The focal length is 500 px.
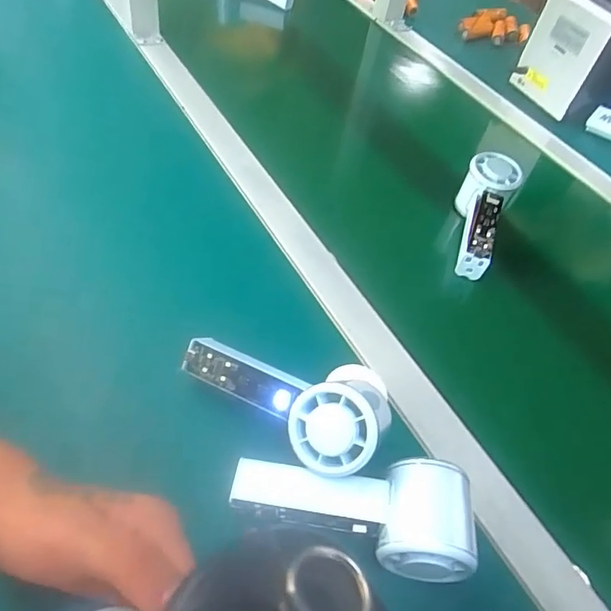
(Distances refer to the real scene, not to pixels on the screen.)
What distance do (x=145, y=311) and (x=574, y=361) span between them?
81.8 centimetres

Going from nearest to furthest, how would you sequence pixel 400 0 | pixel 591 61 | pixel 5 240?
pixel 591 61 → pixel 400 0 → pixel 5 240

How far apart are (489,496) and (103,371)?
2.900 ft

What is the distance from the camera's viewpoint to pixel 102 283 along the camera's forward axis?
105.2 cm

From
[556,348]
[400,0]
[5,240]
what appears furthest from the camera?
[5,240]

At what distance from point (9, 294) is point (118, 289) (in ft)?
0.673

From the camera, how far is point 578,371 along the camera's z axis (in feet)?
1.927

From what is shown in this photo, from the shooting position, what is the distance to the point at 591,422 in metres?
0.565

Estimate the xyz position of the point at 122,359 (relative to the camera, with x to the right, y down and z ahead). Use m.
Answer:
(-0.385, 0.115, 1.058)

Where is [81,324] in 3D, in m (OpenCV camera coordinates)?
(-0.463, 0.040, 1.041)

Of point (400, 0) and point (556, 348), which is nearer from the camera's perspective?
point (556, 348)

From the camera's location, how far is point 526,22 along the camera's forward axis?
92.2 cm

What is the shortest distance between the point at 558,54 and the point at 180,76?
547mm

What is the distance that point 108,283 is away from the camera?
1053 mm

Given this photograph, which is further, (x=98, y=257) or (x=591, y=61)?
(x=98, y=257)

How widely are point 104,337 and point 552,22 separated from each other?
0.955m

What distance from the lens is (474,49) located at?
91.6 centimetres

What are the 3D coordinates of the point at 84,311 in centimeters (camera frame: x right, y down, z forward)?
(-45.7, 1.3, 104.4)

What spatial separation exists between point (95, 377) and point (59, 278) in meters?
0.214

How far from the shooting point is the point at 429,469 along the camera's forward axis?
0.312 meters

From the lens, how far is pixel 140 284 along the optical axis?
1.063 meters

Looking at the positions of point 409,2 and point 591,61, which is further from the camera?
point 409,2

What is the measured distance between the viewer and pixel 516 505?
35.8 centimetres
